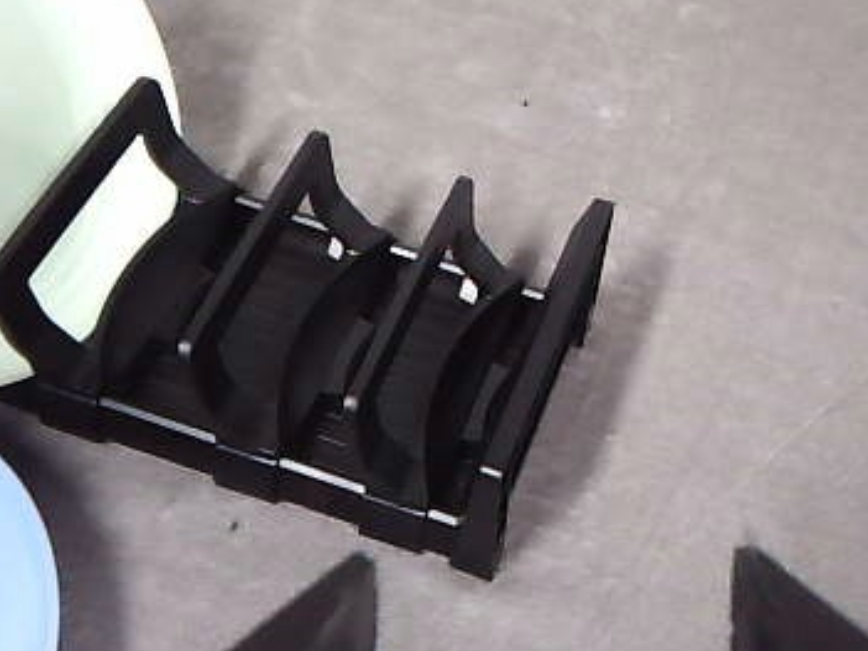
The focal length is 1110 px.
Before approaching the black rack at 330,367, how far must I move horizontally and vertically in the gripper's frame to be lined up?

0.084 meters left and 0.096 meters down.

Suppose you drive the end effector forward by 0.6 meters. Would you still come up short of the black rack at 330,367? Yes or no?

No.

